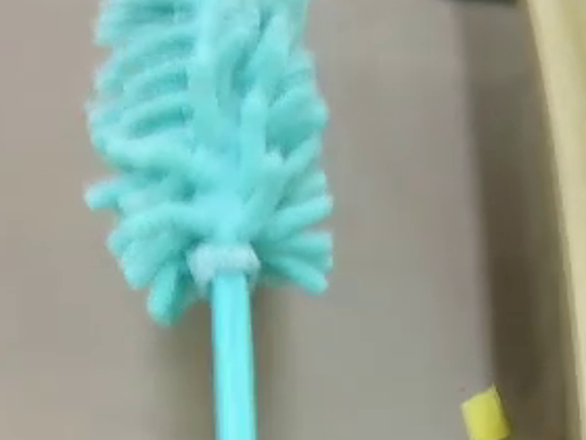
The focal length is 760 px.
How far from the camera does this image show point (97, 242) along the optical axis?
19.51 inches

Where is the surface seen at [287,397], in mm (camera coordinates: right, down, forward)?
(-3, 111, 463)

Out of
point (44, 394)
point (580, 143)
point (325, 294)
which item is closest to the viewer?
point (580, 143)

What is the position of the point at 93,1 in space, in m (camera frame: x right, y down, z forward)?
(-0.157, -0.178, 0.573)

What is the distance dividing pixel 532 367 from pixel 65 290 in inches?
12.43

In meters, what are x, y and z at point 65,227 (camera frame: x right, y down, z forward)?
(-0.154, 0.003, 0.498)

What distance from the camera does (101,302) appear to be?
0.48 meters

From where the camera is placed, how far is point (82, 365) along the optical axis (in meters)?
0.46

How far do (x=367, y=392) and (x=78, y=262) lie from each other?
20.9 centimetres

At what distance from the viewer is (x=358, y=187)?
0.52 meters

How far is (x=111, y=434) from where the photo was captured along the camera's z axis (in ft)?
1.46

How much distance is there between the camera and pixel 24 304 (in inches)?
18.71

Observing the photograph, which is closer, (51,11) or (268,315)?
(268,315)

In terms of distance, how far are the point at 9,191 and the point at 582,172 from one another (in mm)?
373

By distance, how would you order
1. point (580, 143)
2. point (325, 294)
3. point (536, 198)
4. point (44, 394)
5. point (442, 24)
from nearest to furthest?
point (580, 143)
point (44, 394)
point (325, 294)
point (536, 198)
point (442, 24)

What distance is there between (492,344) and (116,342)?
248 mm

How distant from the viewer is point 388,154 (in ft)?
1.76

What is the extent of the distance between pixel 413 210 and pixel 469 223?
0.04 metres

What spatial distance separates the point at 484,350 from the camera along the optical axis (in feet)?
1.58

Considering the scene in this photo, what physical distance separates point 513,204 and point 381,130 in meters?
0.11

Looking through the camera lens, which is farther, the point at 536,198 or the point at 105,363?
the point at 536,198

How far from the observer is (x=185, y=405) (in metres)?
0.46

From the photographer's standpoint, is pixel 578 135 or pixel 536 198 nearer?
pixel 578 135
